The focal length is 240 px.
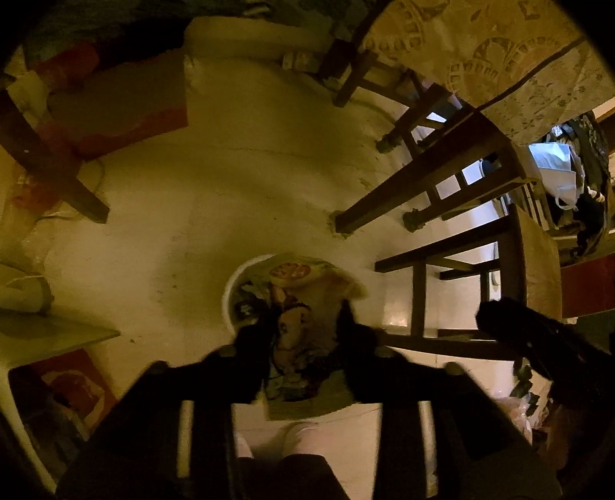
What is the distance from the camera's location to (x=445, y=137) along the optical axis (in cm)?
26.1

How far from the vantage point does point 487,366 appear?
771mm

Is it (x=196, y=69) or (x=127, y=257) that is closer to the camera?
(x=127, y=257)

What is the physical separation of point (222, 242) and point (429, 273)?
63.6cm

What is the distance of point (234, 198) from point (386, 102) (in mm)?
786

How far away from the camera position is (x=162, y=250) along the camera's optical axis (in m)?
0.453

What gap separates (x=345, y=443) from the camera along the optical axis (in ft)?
1.613

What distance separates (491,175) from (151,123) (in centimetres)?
84.1

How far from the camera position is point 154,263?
1.447ft

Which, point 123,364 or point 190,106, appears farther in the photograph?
point 190,106

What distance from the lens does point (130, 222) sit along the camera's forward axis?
1.425 feet

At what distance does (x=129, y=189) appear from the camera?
0.445 metres

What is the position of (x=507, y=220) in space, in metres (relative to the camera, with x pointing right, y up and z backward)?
(0.311, 0.043, -0.267)

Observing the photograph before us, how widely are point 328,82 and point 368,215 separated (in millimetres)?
606

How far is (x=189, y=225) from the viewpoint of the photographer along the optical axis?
48.6 centimetres

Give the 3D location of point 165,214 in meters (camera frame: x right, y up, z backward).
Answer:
(-0.327, 0.076, -0.469)

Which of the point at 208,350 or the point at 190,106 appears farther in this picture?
the point at 190,106

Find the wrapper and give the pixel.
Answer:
[304,292]
